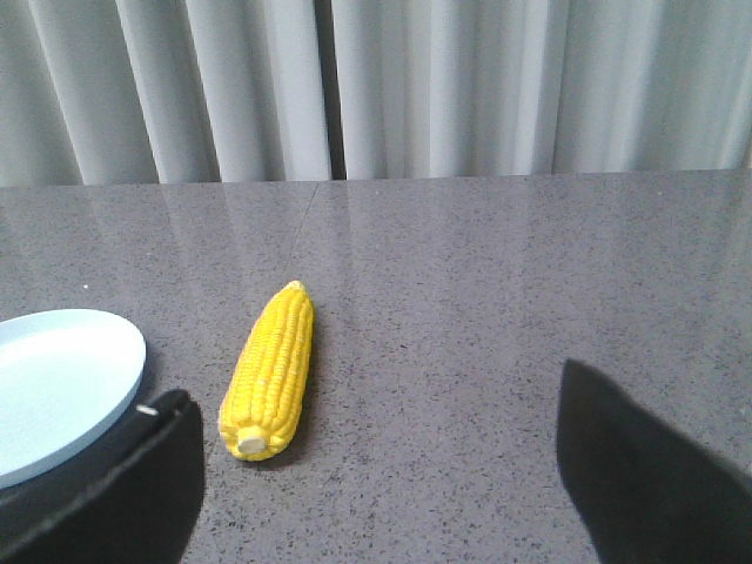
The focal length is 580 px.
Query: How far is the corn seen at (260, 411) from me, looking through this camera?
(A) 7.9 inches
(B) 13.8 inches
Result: (B) 13.8 inches
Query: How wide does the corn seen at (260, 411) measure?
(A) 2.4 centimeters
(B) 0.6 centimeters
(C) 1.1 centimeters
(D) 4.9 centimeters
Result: (D) 4.9 centimeters
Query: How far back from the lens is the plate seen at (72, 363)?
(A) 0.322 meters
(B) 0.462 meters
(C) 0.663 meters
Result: (B) 0.462 meters
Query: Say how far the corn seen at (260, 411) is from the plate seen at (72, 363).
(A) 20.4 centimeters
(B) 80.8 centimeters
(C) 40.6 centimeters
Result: (A) 20.4 centimeters
